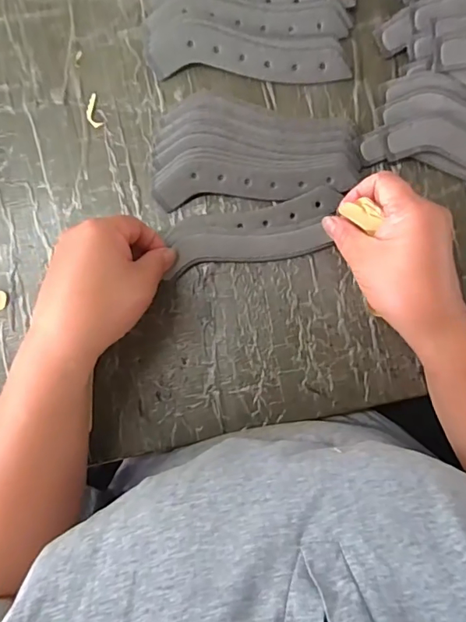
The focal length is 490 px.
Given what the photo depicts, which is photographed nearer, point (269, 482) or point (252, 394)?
point (269, 482)

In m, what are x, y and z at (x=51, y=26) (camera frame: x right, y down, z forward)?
(-0.151, -0.235, 0.404)

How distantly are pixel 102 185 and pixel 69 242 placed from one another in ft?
0.314

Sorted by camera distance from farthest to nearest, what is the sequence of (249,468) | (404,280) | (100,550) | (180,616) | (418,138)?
(418,138) > (404,280) > (249,468) > (100,550) > (180,616)

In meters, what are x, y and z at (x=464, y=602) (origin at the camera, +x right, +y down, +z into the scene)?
(0.103, 0.130, 0.217)

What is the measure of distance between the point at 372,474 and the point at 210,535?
0.097 m

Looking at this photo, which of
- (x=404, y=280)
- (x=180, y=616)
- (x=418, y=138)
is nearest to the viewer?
(x=180, y=616)

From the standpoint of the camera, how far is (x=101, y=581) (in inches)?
9.83

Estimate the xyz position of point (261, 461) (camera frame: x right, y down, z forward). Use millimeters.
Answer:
(18, 94, 305)

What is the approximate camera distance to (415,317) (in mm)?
330

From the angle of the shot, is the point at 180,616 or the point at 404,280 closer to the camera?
the point at 180,616

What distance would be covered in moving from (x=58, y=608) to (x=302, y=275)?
27.6 centimetres

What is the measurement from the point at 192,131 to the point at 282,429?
0.805 ft

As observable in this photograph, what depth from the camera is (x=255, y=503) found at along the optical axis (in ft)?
0.892

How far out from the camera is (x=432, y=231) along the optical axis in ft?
1.070

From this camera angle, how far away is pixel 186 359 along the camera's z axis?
1.318 ft

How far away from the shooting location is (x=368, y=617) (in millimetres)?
214

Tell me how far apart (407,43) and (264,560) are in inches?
15.12

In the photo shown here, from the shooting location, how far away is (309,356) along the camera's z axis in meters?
0.397

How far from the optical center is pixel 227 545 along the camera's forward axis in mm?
252

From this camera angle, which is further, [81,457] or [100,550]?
[81,457]

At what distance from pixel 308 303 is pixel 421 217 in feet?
0.368

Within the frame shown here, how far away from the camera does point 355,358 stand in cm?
39.6
